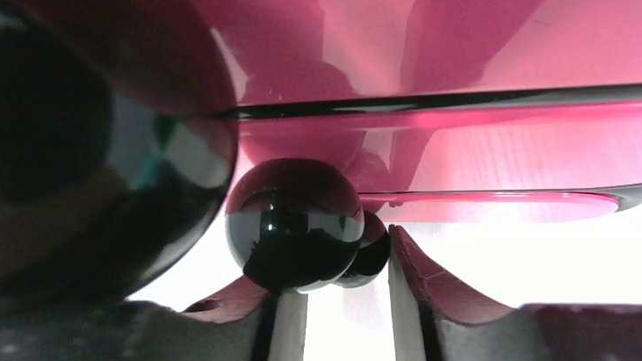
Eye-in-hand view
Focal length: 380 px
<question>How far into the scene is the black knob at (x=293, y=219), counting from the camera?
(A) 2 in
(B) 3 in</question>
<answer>B</answer>
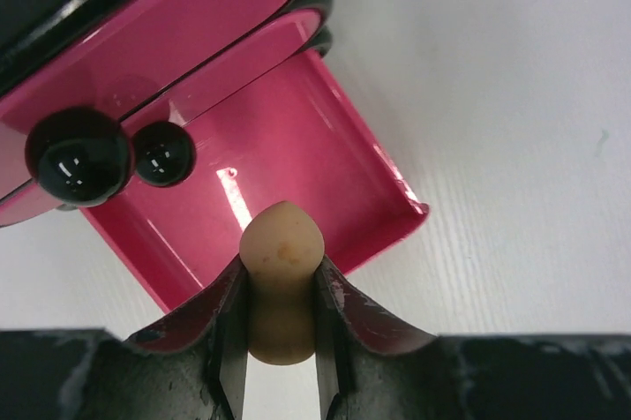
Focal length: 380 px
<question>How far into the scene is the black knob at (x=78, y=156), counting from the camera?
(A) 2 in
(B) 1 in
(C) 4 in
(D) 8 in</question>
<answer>C</answer>
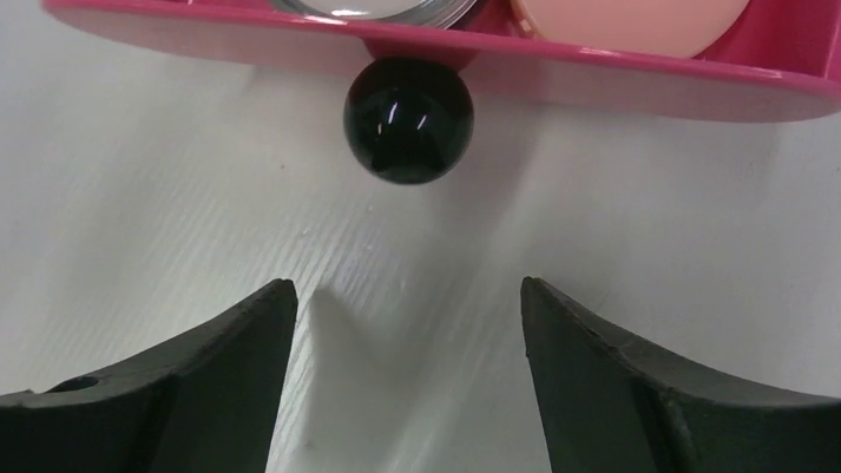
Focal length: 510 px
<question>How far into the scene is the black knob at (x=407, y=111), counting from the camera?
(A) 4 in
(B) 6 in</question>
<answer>A</answer>
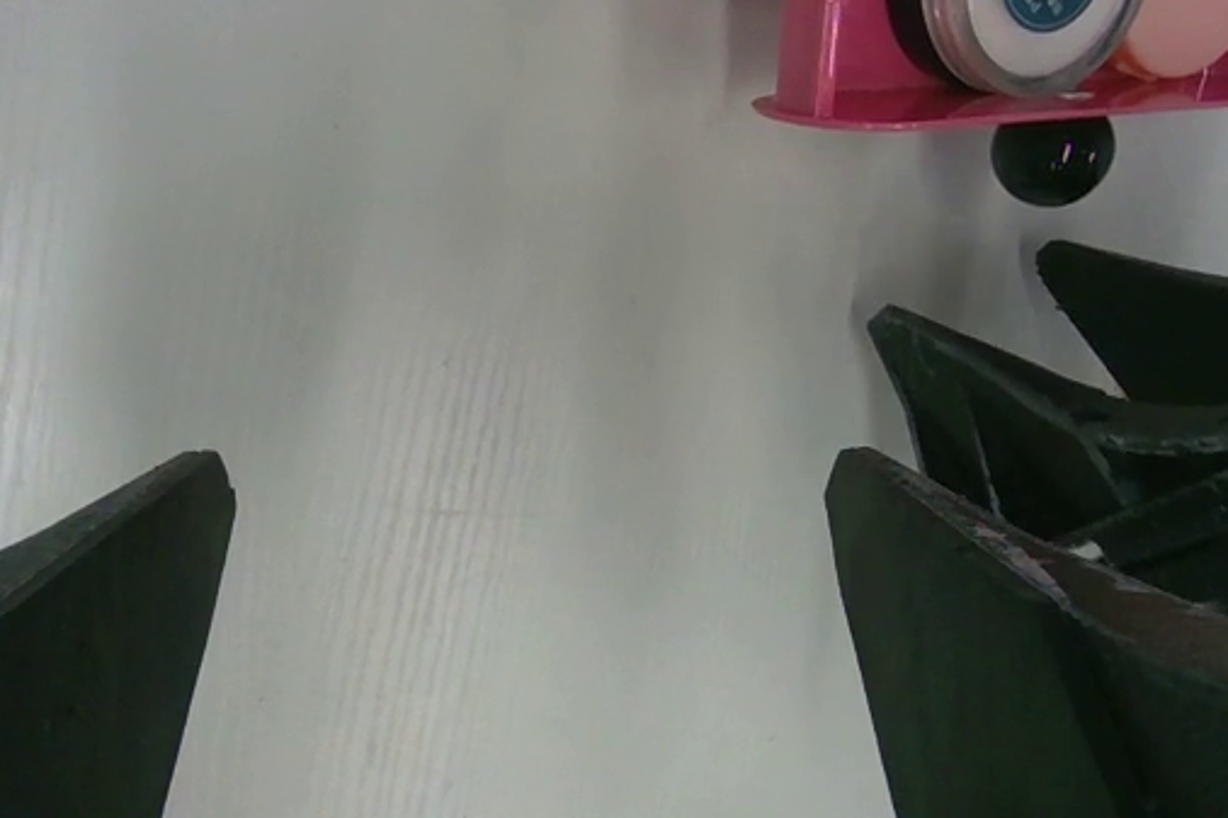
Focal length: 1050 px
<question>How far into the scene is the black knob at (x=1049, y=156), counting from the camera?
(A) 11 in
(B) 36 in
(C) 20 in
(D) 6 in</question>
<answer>A</answer>
